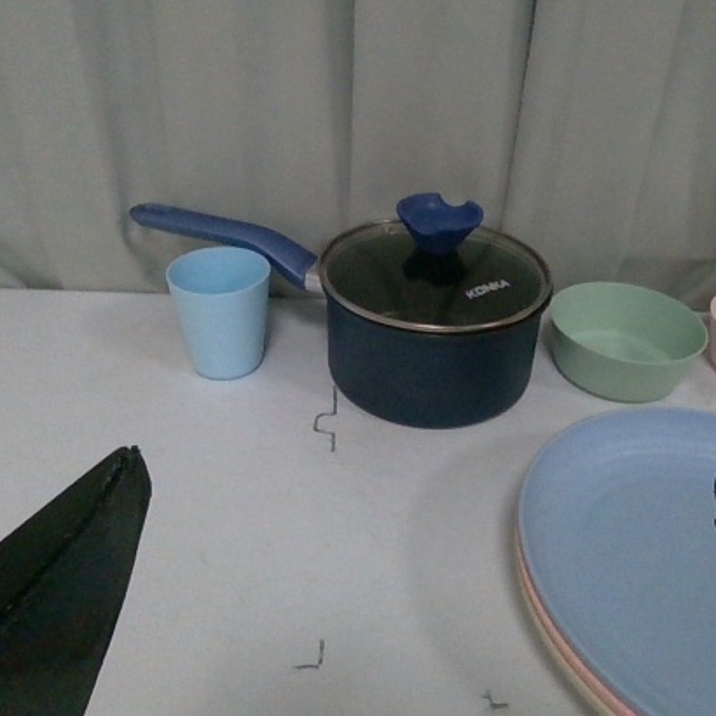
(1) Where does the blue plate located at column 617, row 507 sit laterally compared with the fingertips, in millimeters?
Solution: Right by 151 mm.
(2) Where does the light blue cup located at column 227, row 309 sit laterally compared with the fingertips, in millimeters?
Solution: Left by 99 mm.
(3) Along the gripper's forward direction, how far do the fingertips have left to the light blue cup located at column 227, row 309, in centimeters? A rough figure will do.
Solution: 35 cm.
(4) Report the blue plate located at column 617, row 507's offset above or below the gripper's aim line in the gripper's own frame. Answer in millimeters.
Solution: Down by 247 mm.
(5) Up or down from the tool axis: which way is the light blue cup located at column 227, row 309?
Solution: Down.
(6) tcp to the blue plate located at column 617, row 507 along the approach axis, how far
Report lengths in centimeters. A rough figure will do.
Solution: 23 cm.
